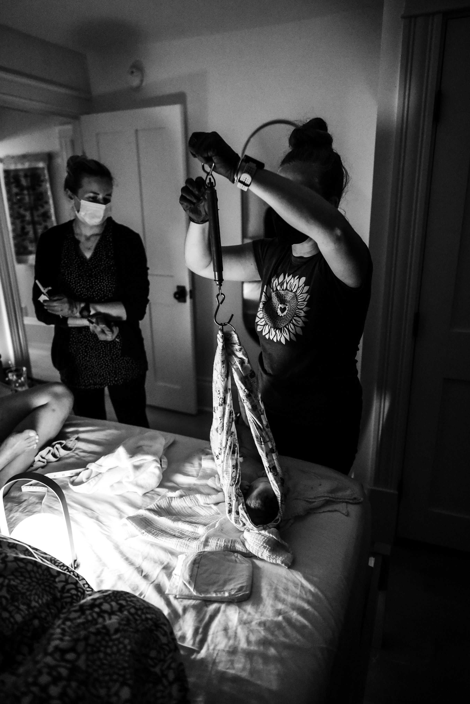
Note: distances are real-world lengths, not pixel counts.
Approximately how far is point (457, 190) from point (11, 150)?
366 cm

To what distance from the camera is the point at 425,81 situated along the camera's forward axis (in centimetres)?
156

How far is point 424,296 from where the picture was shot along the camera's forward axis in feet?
5.77

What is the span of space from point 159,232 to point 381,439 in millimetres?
1945

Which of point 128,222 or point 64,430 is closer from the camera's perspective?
point 64,430

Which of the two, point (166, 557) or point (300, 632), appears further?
point (166, 557)

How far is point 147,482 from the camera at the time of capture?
1.33 metres

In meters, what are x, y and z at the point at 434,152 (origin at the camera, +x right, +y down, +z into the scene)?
(0.70, -0.70, 1.62)

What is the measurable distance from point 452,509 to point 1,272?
3.14 m

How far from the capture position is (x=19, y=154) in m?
3.77

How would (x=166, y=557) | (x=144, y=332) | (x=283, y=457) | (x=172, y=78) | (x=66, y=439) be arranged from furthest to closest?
(x=144, y=332), (x=172, y=78), (x=66, y=439), (x=283, y=457), (x=166, y=557)

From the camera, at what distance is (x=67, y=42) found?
274 cm

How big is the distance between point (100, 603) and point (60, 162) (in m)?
3.77

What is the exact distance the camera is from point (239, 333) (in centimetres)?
299

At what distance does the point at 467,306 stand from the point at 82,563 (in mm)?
1544

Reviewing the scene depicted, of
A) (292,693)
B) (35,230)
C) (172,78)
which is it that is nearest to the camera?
(292,693)

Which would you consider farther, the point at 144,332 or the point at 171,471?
the point at 144,332

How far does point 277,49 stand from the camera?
96.4 inches

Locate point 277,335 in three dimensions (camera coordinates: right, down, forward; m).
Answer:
(0.12, -0.05, 1.27)

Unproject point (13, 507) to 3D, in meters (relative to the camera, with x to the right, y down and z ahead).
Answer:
(-0.62, 0.44, 1.29)

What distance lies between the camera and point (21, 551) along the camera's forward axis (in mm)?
754

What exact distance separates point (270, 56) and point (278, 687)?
2.75 meters

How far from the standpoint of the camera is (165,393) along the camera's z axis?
3.30 meters
